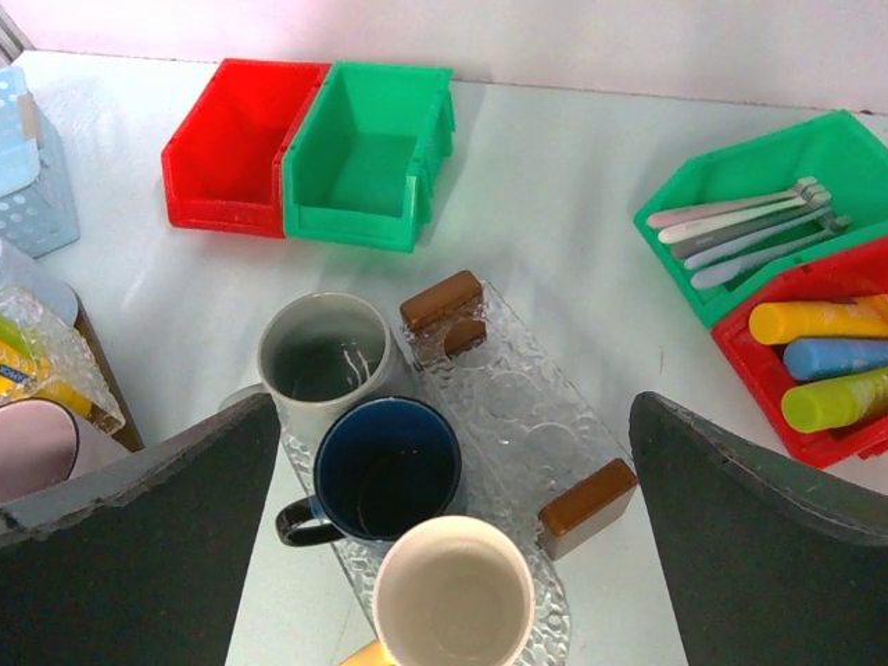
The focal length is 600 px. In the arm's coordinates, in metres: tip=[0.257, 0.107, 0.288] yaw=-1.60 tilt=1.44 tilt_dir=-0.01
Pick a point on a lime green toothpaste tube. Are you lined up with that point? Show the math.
Lime green toothpaste tube: pixel (834, 403)
Spot straight below the gripper: (502, 554)
Offset right in the image ≈ 0.198 m
Offset up in the image ≈ 0.089 m
Image right, in the arm's axes = (cos(yaw), sin(yaw)) = (cos(-1.60), sin(-1.60)) = (-0.029, -1.000)
Image up, in the arm's axes = (-sin(yaw), cos(yaw)) = (1.000, -0.029)
Move = offset right · image right + offset up · image up = 0.198 · (-0.029, -1.000) + 0.089 · (1.000, -0.029) = (0.083, -0.201) m
Target = tip + move = (0.257, 0.107) + (0.083, -0.201) = (0.340, -0.094) m
Length of the move = √(0.083² + (-0.201)²) = 0.217 m
Lined up (within 0.02 m)? 0.217 ≥ 0.02, so no
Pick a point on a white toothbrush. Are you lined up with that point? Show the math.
White toothbrush: pixel (687, 229)
Spot straight below the gripper: (502, 554)
Offset right in the image ≈ 0.147 m
Offset up in the image ≈ 0.245 m
Image right, in the arm's axes = (cos(yaw), sin(yaw)) = (cos(-1.60), sin(-1.60)) = (-0.029, -1.000)
Image up, in the arm's axes = (-sin(yaw), cos(yaw)) = (1.000, -0.029)
Move = offset right · image right + offset up · image up = 0.147 · (-0.029, -1.000) + 0.245 · (1.000, -0.029) = (0.241, -0.154) m
Target = tip + move = (0.257, 0.107) + (0.241, -0.154) = (0.498, -0.047) m
Length of the move = √(0.241² + (-0.154)²) = 0.286 m
Lined up (within 0.02 m)? 0.286 ≥ 0.02, so no
